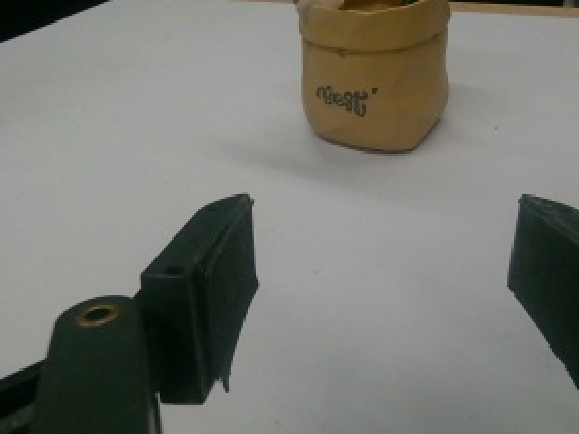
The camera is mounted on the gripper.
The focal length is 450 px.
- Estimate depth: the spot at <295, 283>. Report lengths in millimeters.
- 186 mm
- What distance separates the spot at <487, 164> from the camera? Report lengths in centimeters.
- 21.8 cm
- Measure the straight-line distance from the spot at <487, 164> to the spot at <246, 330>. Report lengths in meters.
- 0.144 m
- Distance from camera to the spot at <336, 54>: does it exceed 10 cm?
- yes
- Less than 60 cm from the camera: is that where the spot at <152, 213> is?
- yes
